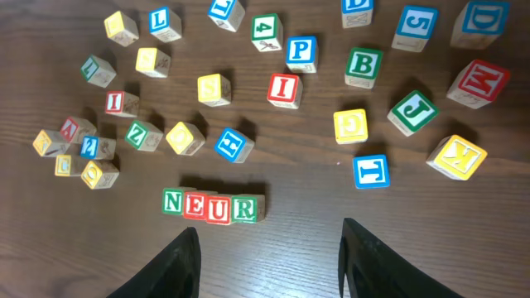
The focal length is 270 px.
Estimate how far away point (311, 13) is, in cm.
31.8
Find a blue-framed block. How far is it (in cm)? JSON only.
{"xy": [382, 170], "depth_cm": 25.2}
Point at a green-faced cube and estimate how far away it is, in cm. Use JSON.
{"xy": [415, 111], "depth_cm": 24.8}
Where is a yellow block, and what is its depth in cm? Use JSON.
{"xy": [349, 119], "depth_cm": 26.5}
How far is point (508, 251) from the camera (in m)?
0.242
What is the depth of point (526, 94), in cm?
24.8
